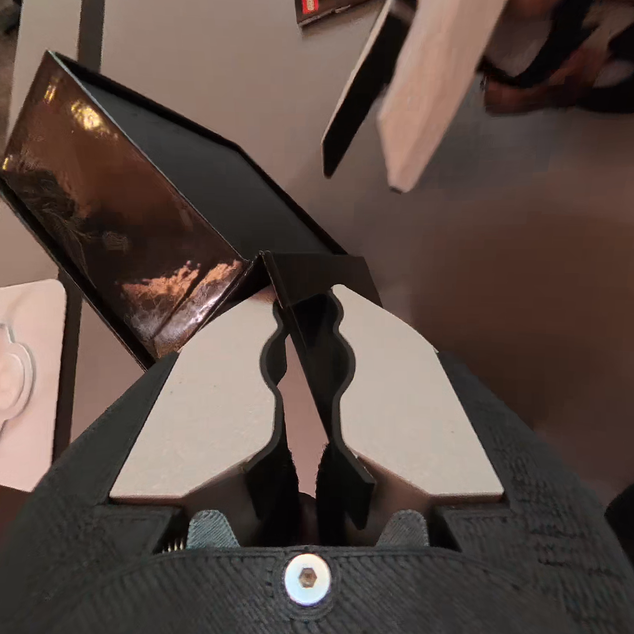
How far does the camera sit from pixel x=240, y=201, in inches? 6.3in
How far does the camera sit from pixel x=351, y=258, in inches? 6.8in
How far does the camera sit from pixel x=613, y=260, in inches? 8.2in
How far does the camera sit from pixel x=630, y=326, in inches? 7.9in
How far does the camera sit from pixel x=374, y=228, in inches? 10.6in
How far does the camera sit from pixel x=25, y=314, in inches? 17.3in
